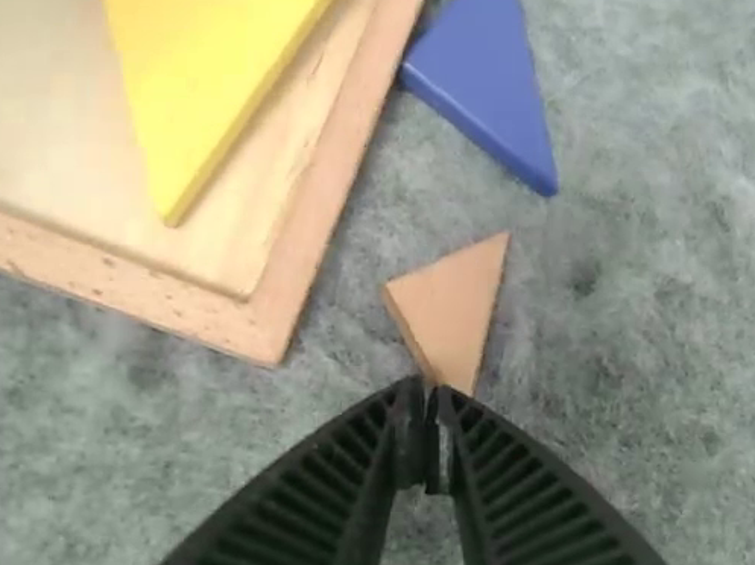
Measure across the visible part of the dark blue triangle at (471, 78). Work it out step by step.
Actual size ≈ 3.2 cm
Endpoints: (410, 91), (534, 66)
Apparent size = √((534 − 410)² + (91 − 66)²) = 126 px
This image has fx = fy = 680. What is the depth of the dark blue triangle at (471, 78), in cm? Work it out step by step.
Distance from the camera = focal length × actual size / apparent size = 680 × 3.2 / 126 = 17.3 cm
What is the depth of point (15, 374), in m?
0.130
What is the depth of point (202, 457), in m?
0.138
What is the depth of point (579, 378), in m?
0.169
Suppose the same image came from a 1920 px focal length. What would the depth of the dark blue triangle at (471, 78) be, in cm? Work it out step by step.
Distance from the camera = focal length × actual size / apparent size = 1920 × 3.2 / 126 = 48.8 cm
